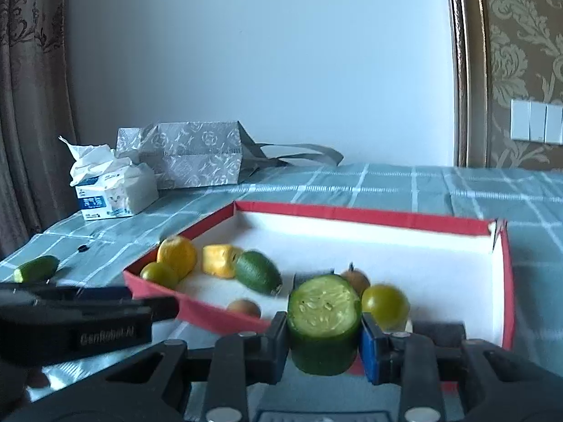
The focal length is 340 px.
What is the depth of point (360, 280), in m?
0.258
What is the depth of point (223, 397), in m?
0.063
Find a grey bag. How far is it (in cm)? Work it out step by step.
Location: (184, 153)
Endpoints: (227, 121), (232, 184)
Size in pixels = √((232 - 227)² + (184 - 121)²) = 63 px
True size ≈ 11.3 cm
Distance = focal length × true size / size in pixels = 340 × 11.3 / 63 = 61.0 cm
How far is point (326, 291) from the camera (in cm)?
13.3
